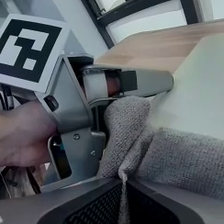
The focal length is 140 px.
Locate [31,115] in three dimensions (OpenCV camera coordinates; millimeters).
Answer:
(-68, 3, 110)

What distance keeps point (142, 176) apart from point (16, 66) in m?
0.131

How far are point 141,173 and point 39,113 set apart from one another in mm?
98

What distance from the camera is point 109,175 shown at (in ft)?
0.358

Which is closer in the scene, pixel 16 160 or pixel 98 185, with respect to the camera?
pixel 98 185

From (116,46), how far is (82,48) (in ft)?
2.214

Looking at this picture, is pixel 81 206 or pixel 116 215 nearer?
pixel 81 206

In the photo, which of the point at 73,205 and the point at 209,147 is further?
the point at 209,147

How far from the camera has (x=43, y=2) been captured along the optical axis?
1097 millimetres

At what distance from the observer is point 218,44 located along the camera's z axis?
0.559ft

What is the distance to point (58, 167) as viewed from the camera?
4.86 inches

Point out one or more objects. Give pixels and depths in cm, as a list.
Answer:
- grey cloth [200,162]: 8.7 cm

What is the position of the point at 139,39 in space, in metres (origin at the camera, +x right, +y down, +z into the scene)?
(0.131, -0.358, 0.619)

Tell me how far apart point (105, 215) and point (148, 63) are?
0.381 m

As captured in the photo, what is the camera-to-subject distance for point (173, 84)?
0.523 ft

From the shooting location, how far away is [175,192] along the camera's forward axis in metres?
0.077

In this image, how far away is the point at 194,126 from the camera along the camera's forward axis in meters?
0.110

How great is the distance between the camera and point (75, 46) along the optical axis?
131.7cm
